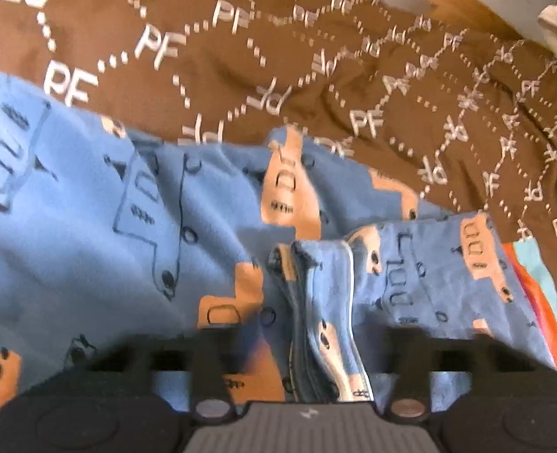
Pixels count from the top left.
delta depth the spot at (334, 81) vs the brown bedspread at (262, 31)? Write "not visible" for anything that's not in the picture.

Around 5 cm, I think.

what depth is the spot at (69, 428) at

Looks like 5 cm.

